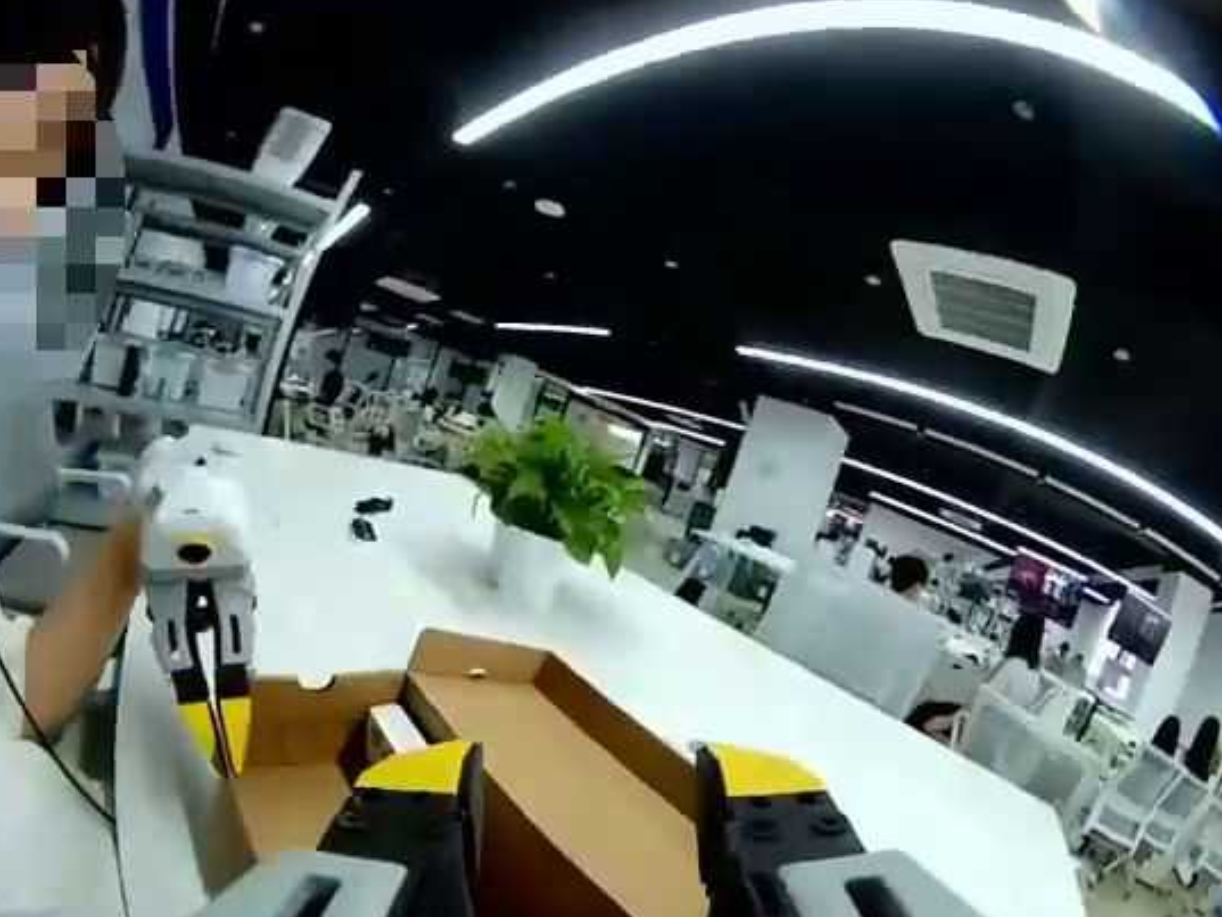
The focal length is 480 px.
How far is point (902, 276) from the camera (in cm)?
172.9
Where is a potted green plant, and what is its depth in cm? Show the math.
Pixel: (563, 499)
Endpoints: (497, 521), (642, 483)
Apparent size = √((642 - 497)² + (521 - 483)²) = 150 px
Physical size ≈ 26.7 cm
Depth = focal length · physical size / apparent size = 480 · 26.7 / 150 = 85.4 cm
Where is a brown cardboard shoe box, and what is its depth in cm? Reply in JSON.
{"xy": [588, 893], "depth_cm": 21.5}
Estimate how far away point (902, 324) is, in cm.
231.0
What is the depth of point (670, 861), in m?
0.251
